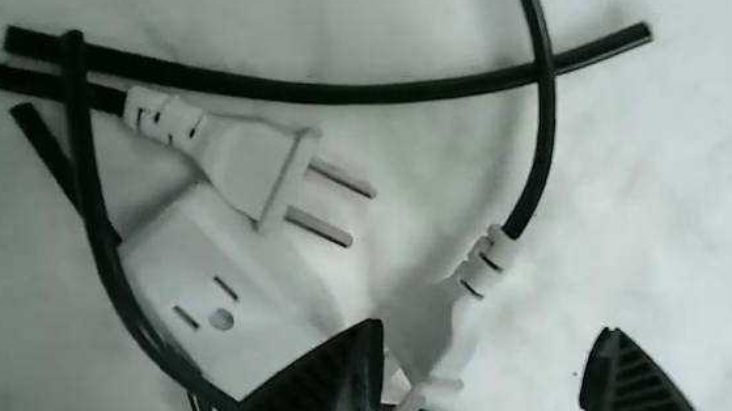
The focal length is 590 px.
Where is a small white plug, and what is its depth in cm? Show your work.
Pixel: (256, 161)
Edges: (235, 207), (257, 120)
Span in pixels = √((257 − 235)² + (207 − 120)²) = 90 px
Physical span ≈ 1.8 cm
Depth = focal length × physical span ÷ span in pixels = 590 × 1.8 ÷ 90 = 11.8 cm
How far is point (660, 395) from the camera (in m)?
0.10
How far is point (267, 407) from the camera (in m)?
0.10
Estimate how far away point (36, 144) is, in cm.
12.8
